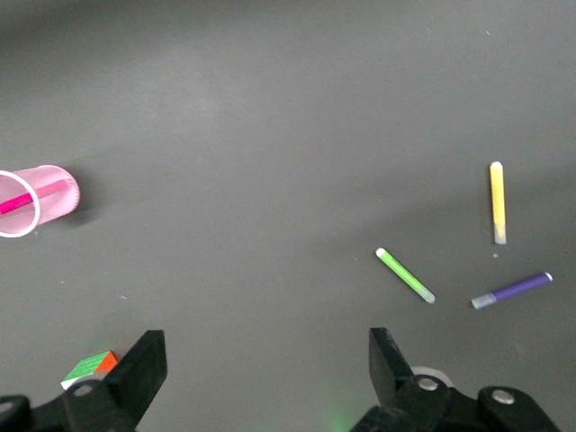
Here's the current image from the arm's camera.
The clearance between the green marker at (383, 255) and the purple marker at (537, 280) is 68 mm.
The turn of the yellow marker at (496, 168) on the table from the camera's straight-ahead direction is 18°.
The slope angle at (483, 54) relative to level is 0°.
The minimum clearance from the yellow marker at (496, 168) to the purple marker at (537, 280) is 74 mm.
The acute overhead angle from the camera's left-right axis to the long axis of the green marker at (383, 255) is 43°.
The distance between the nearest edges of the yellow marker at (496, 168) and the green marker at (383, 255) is 131 mm.
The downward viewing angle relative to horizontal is 75°.
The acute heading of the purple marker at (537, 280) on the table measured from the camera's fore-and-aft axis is 61°.
